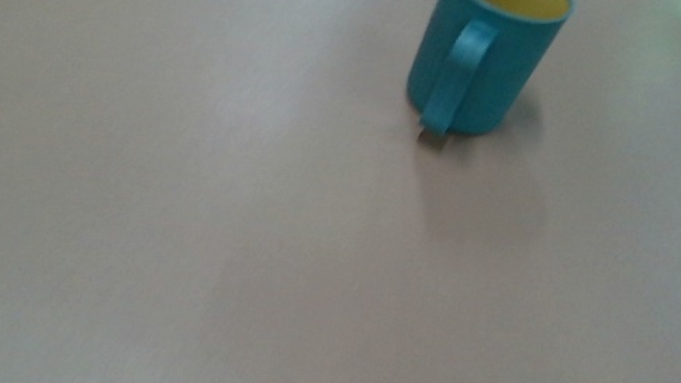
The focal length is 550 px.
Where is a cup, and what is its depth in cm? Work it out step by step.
Position in the image: (490, 48)
Edge pixels: (431, 15), (528, 78)
Apparent span = √((528 − 431)² + (78 − 15)²) = 116 px
Actual span ≈ 7.4 cm
Depth = focal length × actual span / apparent span = 550 × 7.4 / 116 = 35.1 cm
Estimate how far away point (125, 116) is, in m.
0.33
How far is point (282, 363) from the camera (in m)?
0.25
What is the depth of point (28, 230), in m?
0.27
